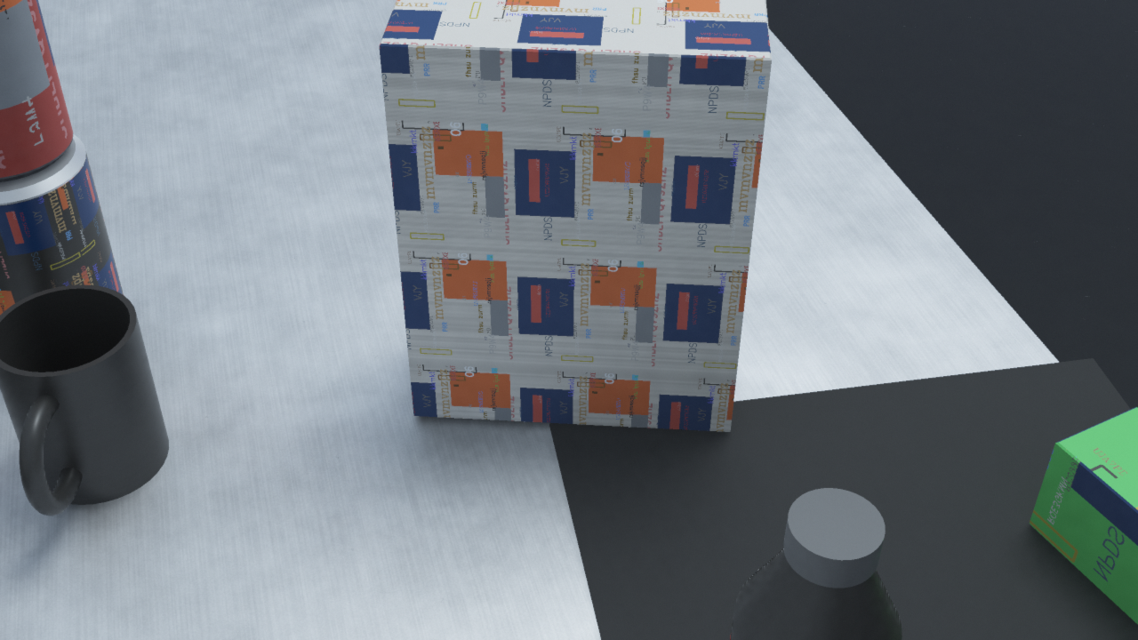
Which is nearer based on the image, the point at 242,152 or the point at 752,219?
the point at 752,219

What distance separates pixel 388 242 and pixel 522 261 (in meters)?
0.21

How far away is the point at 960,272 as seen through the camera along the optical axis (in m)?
0.78

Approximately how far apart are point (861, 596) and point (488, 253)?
26.0 centimetres

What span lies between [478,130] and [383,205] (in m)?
0.27

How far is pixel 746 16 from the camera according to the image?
1.872 ft

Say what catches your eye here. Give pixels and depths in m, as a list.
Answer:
- box (575,204): 0.593 m

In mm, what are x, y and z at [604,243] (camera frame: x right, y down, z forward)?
(16, -35, 605)

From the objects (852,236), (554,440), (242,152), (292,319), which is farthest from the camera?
(242,152)

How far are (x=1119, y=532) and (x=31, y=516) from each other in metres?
0.49

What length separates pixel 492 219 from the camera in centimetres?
60.1

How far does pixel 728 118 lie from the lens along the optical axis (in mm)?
560

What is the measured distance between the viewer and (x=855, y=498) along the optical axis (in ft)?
1.39

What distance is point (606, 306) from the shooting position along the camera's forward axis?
24.72 inches

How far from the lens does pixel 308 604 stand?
23.25 inches

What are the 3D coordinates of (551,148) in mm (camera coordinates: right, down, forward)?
(-7, -74, 576)

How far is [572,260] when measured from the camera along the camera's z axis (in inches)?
24.12

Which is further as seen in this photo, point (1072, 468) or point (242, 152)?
point (242, 152)
